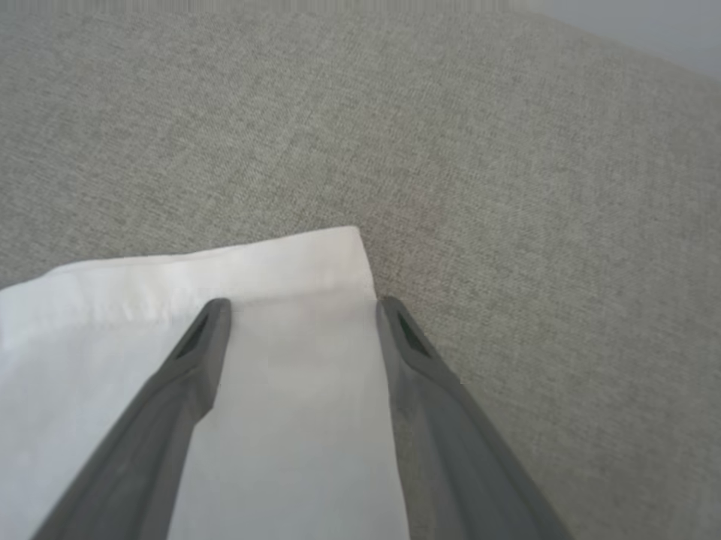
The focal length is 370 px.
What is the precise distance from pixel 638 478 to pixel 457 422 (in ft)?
0.217

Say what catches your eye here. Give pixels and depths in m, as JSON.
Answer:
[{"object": "white sleeve", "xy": [23, 337], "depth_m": 0.087}]

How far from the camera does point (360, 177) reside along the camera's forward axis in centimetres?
11.5

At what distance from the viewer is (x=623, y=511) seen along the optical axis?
0.322 ft

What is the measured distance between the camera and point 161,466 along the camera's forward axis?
6.0 centimetres

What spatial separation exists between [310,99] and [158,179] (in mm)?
56

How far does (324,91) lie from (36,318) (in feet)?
0.367

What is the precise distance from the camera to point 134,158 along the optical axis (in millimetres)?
106

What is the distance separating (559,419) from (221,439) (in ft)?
0.288

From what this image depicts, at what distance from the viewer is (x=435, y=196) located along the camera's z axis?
116 mm

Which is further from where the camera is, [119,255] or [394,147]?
[394,147]

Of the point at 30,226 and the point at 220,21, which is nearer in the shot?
the point at 30,226

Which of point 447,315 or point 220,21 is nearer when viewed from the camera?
point 447,315

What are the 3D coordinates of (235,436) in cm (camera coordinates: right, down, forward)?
(-3.2, 4.3, 9.0)

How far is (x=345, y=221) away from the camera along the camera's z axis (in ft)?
0.358

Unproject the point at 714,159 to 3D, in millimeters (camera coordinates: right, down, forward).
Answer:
(124, -39, 138)

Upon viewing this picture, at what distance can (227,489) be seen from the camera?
0.087m

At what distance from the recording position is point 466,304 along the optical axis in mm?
107
